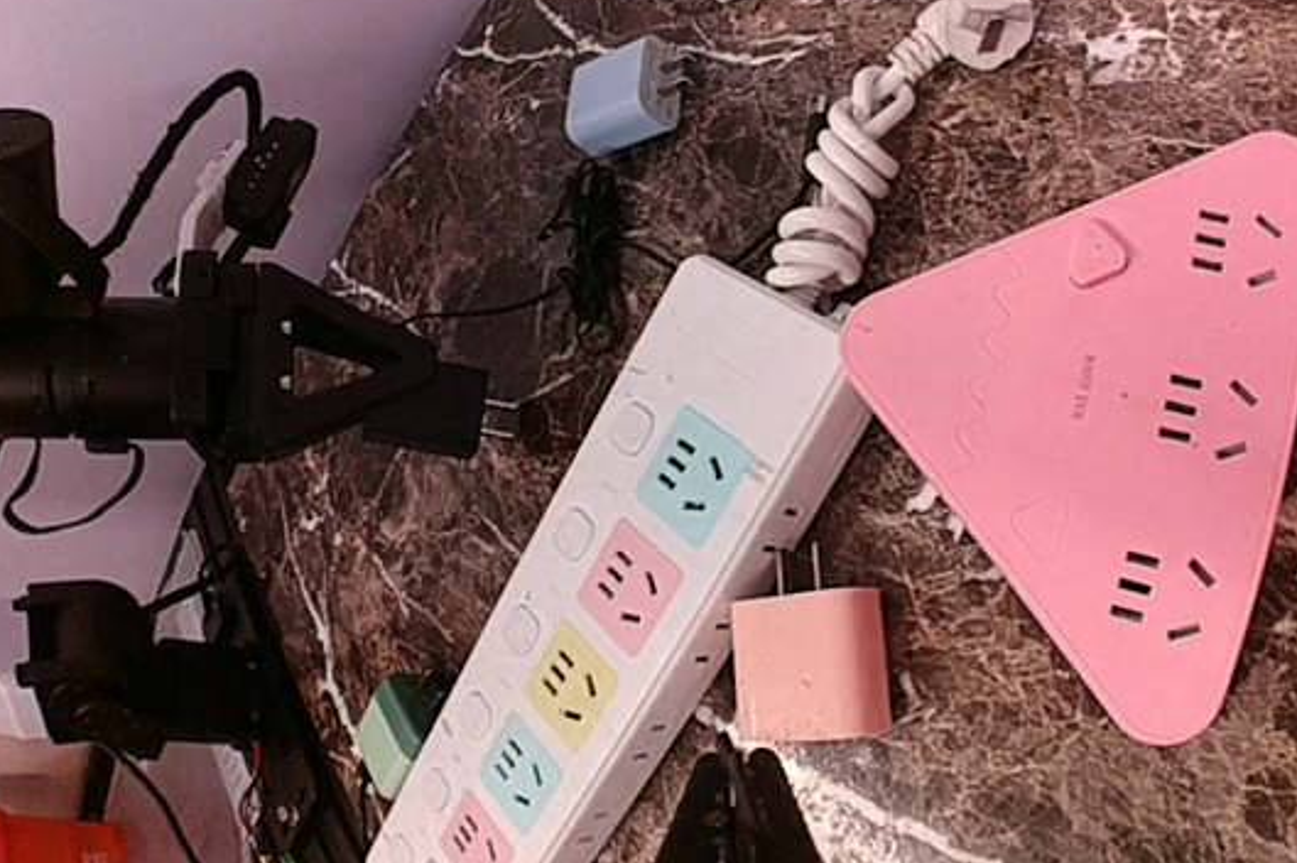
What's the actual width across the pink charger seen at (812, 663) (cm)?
Around 4.3 cm.
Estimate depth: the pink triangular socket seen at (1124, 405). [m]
Around 0.179 m.
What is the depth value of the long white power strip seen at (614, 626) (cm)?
Around 25.5 cm.
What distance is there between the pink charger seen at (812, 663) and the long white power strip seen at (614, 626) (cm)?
Around 7.0 cm.
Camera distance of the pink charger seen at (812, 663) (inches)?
Around 8.6 in.
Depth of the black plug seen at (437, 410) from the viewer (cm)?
Around 32.1 cm.
